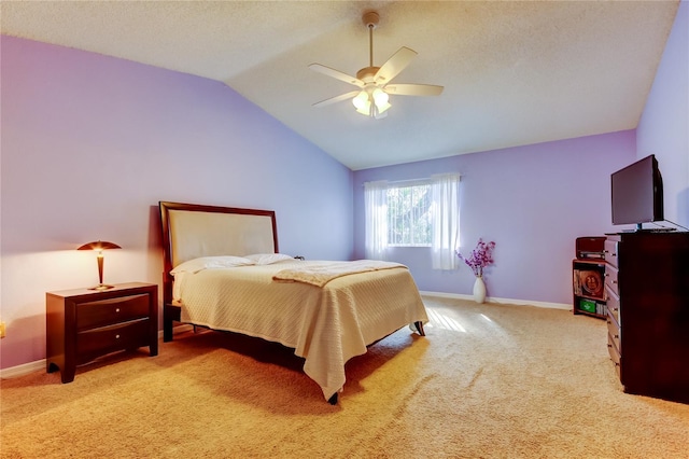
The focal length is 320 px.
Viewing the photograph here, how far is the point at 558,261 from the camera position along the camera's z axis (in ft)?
15.0

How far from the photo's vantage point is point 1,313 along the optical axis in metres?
2.49

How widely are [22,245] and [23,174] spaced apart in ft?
1.88

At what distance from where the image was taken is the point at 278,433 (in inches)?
68.1

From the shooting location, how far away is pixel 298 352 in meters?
2.21

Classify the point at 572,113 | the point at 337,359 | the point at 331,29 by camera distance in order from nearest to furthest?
the point at 337,359 → the point at 331,29 → the point at 572,113

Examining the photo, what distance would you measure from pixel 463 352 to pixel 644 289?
140 centimetres

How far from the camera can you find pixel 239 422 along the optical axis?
1.84 metres

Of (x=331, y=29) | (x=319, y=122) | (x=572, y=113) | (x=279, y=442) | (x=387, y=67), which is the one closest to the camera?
(x=279, y=442)

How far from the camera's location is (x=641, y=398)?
6.70 ft

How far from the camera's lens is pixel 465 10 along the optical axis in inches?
102

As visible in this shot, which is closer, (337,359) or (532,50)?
(337,359)

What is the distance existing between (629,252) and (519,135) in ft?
9.66

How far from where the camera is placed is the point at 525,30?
2.75 metres

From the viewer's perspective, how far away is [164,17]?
261cm

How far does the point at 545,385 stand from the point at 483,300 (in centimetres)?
282

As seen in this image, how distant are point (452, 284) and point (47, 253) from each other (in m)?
5.14

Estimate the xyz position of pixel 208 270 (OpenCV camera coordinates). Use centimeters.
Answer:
(-132, 40, 312)

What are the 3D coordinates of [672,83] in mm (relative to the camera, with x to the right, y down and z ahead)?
(2656, -1182, 2605)

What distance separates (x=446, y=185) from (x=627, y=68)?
2629 mm

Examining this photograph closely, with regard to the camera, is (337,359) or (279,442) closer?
(279,442)

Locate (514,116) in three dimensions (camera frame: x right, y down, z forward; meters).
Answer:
(2.17, -1.44, 4.12)

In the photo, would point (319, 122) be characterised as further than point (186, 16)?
Yes
